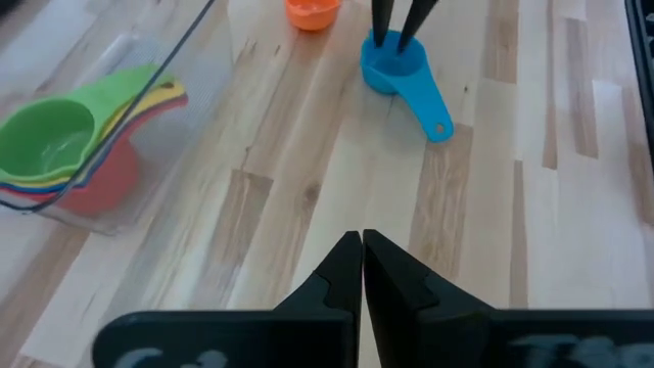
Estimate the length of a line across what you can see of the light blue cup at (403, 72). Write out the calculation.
Actual size ≈ 10.8 cm
Edges: (367, 39), (448, 112)
Size in the image = √((448 − 367)² + (112 − 39)²) = 109 px
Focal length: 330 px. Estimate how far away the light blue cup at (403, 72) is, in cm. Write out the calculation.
Distance = focal length × actual size ÷ size in the image = 330 × 10.8 ÷ 109 = 32.7 cm
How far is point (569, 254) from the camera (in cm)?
29.4
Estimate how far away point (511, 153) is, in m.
0.334
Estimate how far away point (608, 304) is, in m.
0.278
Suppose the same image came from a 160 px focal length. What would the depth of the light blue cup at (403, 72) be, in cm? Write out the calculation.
Distance = focal length × actual size ÷ size in the image = 160 × 10.8 ÷ 109 = 15.9 cm
